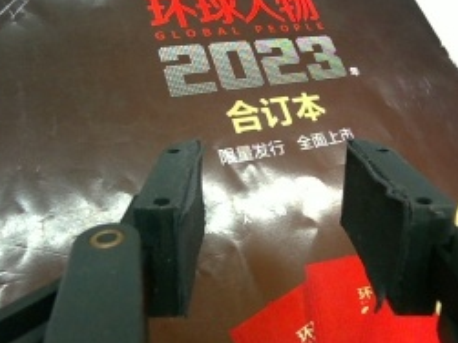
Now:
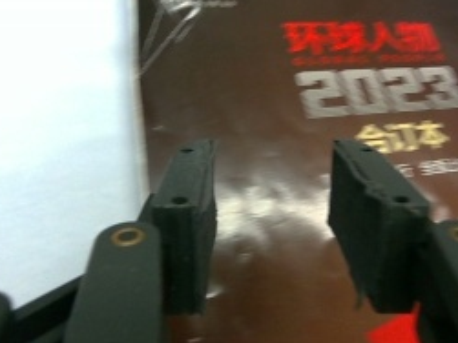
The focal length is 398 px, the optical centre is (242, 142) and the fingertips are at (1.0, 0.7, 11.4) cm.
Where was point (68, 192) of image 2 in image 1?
out of view
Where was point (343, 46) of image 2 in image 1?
[213, 18]
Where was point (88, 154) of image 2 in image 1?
out of view
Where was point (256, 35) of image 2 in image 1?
[110, 8]
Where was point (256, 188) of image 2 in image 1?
[103, 179]
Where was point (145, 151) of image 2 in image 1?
out of view
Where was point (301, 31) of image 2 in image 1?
[165, 3]
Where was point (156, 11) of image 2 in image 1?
out of view
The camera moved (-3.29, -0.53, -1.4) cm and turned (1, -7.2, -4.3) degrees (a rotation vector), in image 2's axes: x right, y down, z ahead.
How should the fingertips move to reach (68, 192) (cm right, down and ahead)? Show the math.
Same point in image 1: out of view, so can't triangulate
Depth ≈ 12.8 cm
Right of the camera = (x − centre x) × depth / focal length = (68 − 242) × 12.8 / 398 = -5.6 cm
Down from the camera = (y − centre y) × depth / focal length = (192 − 142) × 12.8 / 398 = 1.6 cm
Offset = (right, down, depth) − fingertips = (-5.6, 1.6, 12.8) − (1.0, 0.7, 11.4) = (-6.6, 0.9, 1.4) cm
Is that point where the fingertips would close? no
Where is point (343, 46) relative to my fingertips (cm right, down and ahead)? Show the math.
Same point in image 1: (213, 18)
Lens distortion: small
Without the rotation = (213, 18) rotated by (-1, 7.2, 4.3) degrees = (272, 26)
Shift in x = 272 − 343 = -71 px
Pixels from centre = 272 − 242 = 30 px
Depth = (focal length × move right − pixels from centre × move ahead) / shift = (398 × (-3.29) − 30 × (-1.4)) / (-71) = (-1309.42 − (-42)) / (-71) = -1267.42 / (-71) = 17.9 cm
Right of the camera = (x − centre x) × depth / focal length = (343 − 242) × 17.9 / 398 = 4.5 cm
Down from the camera = (y − centre y) × depth / focal length = (46 − 142) × 17.9 / 398 = -4.3 cm
Offset = (right, down, depth) − fingertips = (4.5, -4.3, 17.9) − (1.0, 0.7, 11.4) = (3.5, -5.0, 6.5) cm
Is that point where the fingertips would close? no
